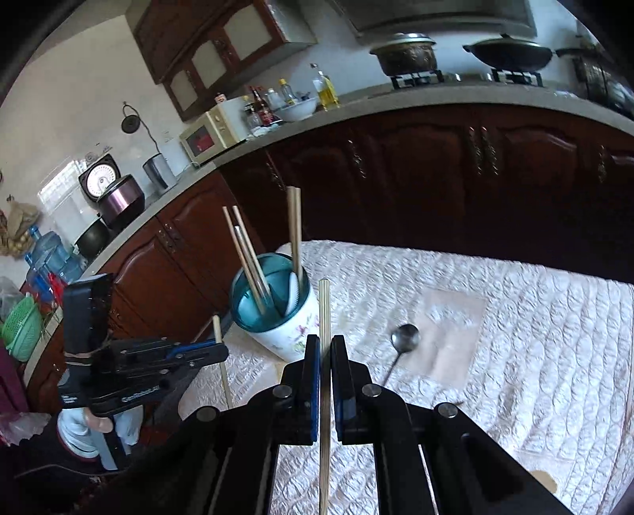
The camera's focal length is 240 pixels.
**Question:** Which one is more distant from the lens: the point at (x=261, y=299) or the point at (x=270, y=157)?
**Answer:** The point at (x=270, y=157)

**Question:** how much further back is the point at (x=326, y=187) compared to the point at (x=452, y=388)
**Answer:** 671 millimeters

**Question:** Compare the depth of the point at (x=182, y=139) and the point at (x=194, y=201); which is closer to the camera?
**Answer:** The point at (x=194, y=201)

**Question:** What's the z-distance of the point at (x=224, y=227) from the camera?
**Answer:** 1238 millimeters

